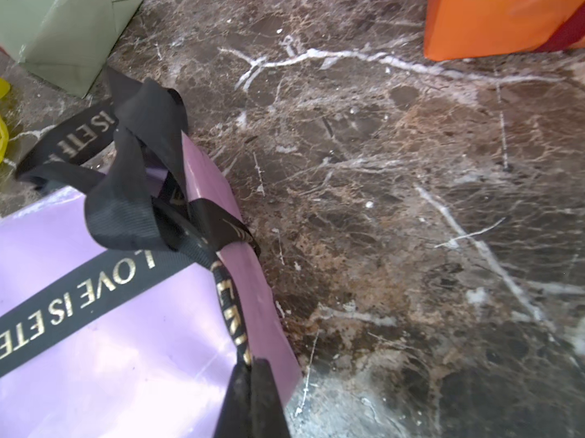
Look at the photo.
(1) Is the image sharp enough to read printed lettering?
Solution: Yes, the larger gold letters are readable, though the image is a bit soft.
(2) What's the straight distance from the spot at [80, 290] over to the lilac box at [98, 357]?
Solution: Approx. 31 millimetres.
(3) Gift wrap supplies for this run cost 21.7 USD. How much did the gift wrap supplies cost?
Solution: 21.7 USD
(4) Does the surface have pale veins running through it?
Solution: Yes, it does.
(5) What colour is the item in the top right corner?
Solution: It's orange, with a dark red strip.
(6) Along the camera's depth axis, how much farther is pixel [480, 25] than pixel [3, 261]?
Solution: Approx. 31 millimetres.
